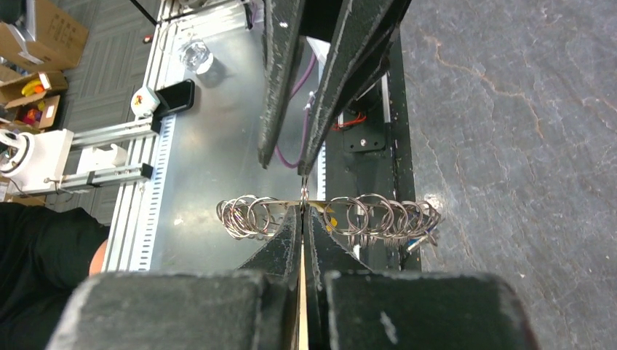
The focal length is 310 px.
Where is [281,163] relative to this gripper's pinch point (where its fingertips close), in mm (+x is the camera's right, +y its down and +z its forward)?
(-46, -40, 429)

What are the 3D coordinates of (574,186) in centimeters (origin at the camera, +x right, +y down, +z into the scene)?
(36.0, 1.4, 41.8)

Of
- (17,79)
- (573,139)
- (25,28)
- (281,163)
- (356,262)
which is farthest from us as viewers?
(17,79)

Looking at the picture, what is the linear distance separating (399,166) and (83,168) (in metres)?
0.73

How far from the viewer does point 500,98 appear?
487mm

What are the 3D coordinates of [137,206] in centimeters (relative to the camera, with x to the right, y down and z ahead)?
(-35.8, 6.6, 66.0)

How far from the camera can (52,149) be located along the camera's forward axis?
0.73m

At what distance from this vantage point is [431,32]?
1.854 feet

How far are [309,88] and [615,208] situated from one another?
49.0 cm

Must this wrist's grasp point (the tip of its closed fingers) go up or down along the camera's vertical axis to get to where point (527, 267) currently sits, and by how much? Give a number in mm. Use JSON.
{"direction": "down", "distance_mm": 103}

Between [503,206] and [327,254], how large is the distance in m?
0.44

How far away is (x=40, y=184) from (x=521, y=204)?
0.96 m

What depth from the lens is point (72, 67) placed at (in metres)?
2.39

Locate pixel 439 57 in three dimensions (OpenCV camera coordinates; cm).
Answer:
(23.0, -20.5, 54.4)

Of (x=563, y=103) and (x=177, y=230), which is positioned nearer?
(x=563, y=103)

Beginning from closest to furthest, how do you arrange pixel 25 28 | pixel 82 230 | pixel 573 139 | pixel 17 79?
pixel 25 28 → pixel 573 139 → pixel 82 230 → pixel 17 79

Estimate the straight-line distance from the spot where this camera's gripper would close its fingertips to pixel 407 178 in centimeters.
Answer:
38.7

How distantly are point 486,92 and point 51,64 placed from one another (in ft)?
9.80

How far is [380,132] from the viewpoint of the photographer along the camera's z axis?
0.52 m

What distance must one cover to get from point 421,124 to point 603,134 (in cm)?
23.7

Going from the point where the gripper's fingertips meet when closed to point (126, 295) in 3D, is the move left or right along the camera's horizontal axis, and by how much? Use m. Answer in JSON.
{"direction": "left", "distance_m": 0.017}

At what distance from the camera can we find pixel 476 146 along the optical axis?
476 millimetres

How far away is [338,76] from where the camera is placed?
114mm

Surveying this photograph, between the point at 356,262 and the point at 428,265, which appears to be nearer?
the point at 356,262

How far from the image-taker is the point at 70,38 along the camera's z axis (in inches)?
93.13

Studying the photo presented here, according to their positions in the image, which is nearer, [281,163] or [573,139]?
[573,139]

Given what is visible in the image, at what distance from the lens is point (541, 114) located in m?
0.46
